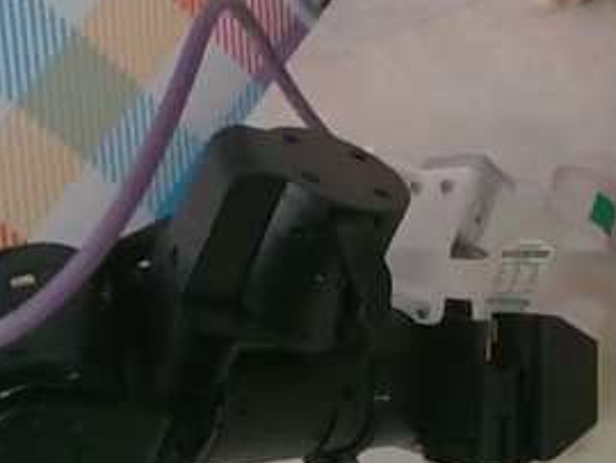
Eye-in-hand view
**Question:** How far off is point (573,299) from whoever took this picture?
**Answer:** Approximately 481 mm

**Question:** How far off is point (578,229) from whoever took this picture?
**Answer:** Approximately 448 mm

**Question:** How far off is point (548,279) from whoever took this picture?
**Answer:** Approximately 441 mm

